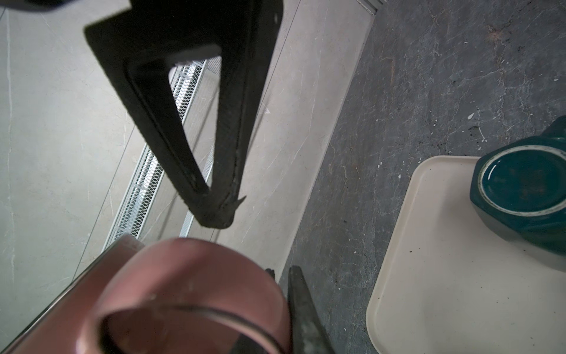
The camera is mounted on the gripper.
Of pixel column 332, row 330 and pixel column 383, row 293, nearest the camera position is pixel column 383, row 293.
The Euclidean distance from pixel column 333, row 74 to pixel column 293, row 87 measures 5.7 inches.
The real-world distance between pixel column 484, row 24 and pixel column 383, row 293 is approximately 16.4 inches.
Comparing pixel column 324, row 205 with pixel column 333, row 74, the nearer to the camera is pixel column 324, row 205.
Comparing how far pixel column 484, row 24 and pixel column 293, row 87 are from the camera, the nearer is pixel column 484, row 24.
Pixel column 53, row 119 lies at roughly 16.3 inches from the camera.
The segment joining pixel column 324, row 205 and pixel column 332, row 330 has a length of 9.4 inches.
